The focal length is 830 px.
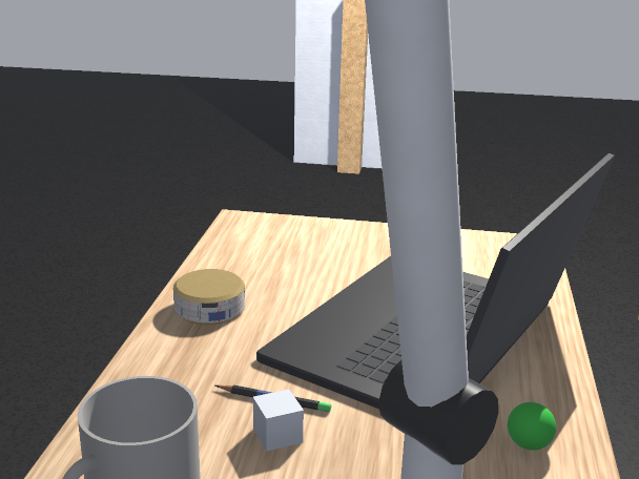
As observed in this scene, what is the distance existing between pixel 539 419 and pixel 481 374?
0.359 ft

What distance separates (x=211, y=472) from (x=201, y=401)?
0.108 m

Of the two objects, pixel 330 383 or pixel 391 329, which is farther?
pixel 391 329

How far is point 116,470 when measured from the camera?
23.07 inches

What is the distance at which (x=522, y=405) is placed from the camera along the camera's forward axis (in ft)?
2.488

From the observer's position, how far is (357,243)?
3.892 feet

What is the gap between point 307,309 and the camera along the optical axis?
1000 millimetres

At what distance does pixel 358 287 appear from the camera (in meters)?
1.031

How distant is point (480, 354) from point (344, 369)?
0.483ft

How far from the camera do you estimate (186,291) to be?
37.73 inches

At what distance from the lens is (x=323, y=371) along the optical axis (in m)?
0.853

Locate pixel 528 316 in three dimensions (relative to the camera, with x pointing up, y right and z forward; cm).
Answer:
(-8.6, 23.2, 93.2)

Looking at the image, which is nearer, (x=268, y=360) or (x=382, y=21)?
(x=382, y=21)

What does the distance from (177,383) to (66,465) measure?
15.8cm

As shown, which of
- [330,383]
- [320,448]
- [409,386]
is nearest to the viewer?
[409,386]

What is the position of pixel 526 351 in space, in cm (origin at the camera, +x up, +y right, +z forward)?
(-12.4, 22.8, 92.5)

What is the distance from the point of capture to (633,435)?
195.7 cm
